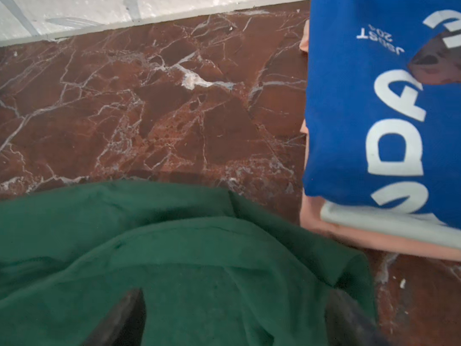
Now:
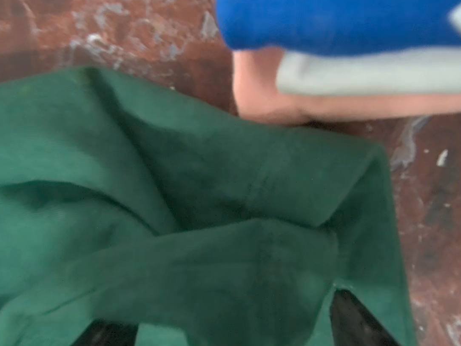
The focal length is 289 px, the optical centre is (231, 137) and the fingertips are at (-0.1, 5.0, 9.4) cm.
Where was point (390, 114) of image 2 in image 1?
[370, 245]
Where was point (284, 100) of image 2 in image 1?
[322, 224]
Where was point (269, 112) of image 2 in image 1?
[314, 228]
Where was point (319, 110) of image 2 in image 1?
[337, 233]
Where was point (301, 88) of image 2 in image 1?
[330, 217]
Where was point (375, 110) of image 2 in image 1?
[363, 240]
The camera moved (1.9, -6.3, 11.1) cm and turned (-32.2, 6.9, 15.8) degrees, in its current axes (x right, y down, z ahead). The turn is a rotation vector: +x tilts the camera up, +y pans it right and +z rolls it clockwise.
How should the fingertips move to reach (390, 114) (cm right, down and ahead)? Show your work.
Match in image 1: (370, 245)
Lens distortion: small, but non-square pixels can throw off triangulation
Estimated depth: about 8.7 cm
Right of the camera = (x - centre x) * depth / focal length = (390 - 231) * 8.7 / 289 = 4.8 cm
Down from the camera = (y - centre y) * depth / focal length = (114 - 137) * 8.7 / 289 = -0.7 cm
Offset = (right, down, depth) - fingertips = (4.8, -0.7, 8.7) - (-0.1, 5.0, 9.4) = (4.9, -5.7, -0.7) cm
Would the fingertips close on that exact spot? no
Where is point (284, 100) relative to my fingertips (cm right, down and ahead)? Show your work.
Match in image 1: (322, 224)
Lens distortion: small, but non-square pixels can throw off triangulation
Estimated depth: about 8.6 cm
Right of the camera = (x - centre x) * depth / focal length = (284 - 231) * 8.6 / 289 = 1.6 cm
Down from the camera = (y - centre y) * depth / focal length = (100 - 137) * 8.6 / 289 = -1.1 cm
Offset = (right, down, depth) - fingertips = (1.6, -1.1, 8.6) - (-0.1, 5.0, 9.4) = (1.7, -6.1, -0.8) cm
Would the fingertips close on that exact spot? no
